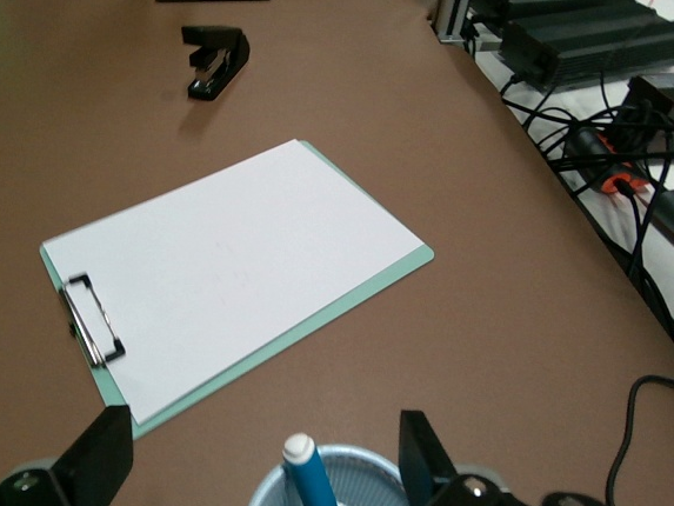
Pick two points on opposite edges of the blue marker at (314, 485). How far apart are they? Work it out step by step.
True span ≈ 1.4 cm
Edge pixels: (298, 492), (328, 481)
Span in pixels = √((328 − 298)² + (492 − 481)²) = 32 px
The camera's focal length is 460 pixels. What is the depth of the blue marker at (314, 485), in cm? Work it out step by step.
Distance = focal length × true span ÷ span in pixels = 460 × 1.4 ÷ 32 = 20.1 cm
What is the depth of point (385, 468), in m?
0.215
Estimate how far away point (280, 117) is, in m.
0.580
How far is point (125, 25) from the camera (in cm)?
75.0
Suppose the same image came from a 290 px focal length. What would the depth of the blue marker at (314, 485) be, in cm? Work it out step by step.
Distance = focal length × true span ÷ span in pixels = 290 × 1.4 ÷ 32 = 12.7 cm
